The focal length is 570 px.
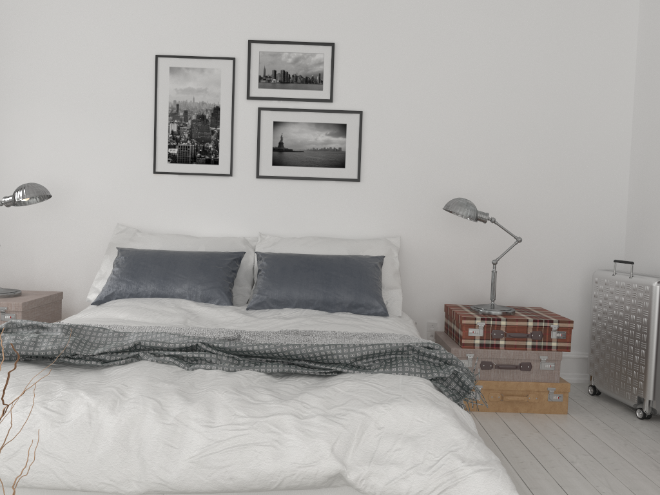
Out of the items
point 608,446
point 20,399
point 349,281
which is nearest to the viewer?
point 20,399

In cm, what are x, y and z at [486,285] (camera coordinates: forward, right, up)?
(401, 110, -26)

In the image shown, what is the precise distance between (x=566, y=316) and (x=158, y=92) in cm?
324

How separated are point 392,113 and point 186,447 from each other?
2859 millimetres

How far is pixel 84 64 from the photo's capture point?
393cm

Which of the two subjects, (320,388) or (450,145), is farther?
(450,145)

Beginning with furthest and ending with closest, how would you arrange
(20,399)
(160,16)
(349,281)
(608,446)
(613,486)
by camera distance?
(160,16) → (349,281) → (608,446) → (613,486) → (20,399)

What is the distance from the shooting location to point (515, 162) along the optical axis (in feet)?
13.0

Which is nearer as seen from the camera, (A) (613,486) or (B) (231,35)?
(A) (613,486)

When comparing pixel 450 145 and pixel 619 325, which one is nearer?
pixel 619 325

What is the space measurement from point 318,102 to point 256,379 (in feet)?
7.95

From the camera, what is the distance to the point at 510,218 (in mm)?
3993

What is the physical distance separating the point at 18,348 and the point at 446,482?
5.16 ft

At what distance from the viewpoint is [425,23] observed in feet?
12.9

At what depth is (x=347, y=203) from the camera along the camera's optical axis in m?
3.98

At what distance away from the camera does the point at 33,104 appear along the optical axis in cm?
394

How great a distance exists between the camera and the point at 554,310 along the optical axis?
4.03 meters

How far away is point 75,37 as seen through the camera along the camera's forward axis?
12.8 ft

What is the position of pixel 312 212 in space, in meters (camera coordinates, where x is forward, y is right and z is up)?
(3.98, -0.12, 0.24)

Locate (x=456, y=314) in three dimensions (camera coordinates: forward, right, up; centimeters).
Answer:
(347, 76, -41)

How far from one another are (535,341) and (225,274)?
1.86 metres

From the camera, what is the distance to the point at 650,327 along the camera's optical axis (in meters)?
3.23

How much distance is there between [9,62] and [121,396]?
3.13m
